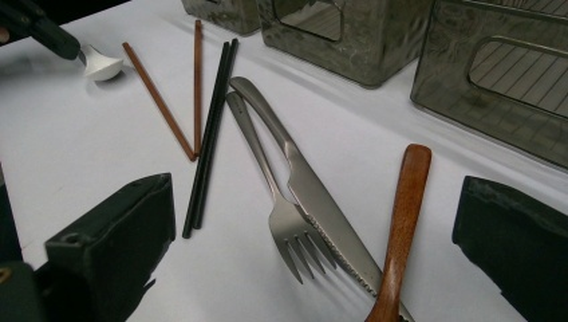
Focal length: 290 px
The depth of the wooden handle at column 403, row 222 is 15.3 centimetres.
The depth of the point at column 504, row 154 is 17.8 centimetres.
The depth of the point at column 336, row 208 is 16.8 centimetres.
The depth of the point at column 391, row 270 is 13.6 centimetres.
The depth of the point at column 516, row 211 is 6.7 centimetres.
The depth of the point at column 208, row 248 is 16.8 centimetres.
